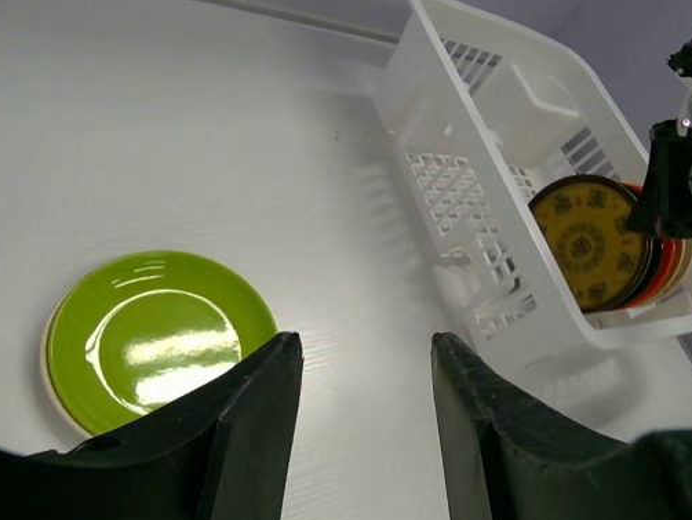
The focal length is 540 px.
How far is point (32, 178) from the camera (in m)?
0.399
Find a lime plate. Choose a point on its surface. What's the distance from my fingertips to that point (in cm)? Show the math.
Where the fingertips would meet: at (364, 341), depth ≈ 14.9 cm
Lime plate: at (156, 323), depth ≈ 38.7 cm
Ahead = object depth - fingertip depth = 38.7 - 14.9 = 23.8 cm
Right of the fingertips ≈ -16.0 cm
Down from the fingertips ≈ 1.3 cm
Distance = √(ahead² + right² + down²) = √(23.8² + (-16.0)² + 1.3²) = 28.7 cm
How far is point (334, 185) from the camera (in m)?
0.563
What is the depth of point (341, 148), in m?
0.599
